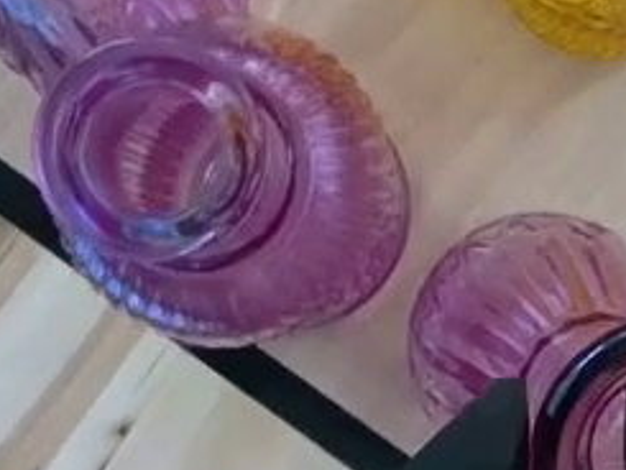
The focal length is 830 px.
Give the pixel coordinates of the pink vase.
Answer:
(571, 353)

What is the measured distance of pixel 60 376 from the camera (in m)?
0.401

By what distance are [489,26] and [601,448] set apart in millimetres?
165

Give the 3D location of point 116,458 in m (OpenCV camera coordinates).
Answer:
(-0.085, 0.100, 0.396)

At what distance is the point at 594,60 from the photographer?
23.1 centimetres

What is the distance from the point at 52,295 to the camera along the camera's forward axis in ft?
1.318

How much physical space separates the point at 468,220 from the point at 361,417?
0.064 metres

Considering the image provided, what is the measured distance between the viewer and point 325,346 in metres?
0.239

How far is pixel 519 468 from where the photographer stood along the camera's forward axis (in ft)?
0.255

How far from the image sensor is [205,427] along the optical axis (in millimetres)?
391

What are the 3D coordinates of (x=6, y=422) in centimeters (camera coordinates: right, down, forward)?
(-13.1, 8.4, 40.3)

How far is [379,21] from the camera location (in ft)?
0.793

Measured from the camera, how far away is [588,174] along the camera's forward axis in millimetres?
231

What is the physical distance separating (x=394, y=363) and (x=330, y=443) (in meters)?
0.030

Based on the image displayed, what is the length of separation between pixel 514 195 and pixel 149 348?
0.706 feet
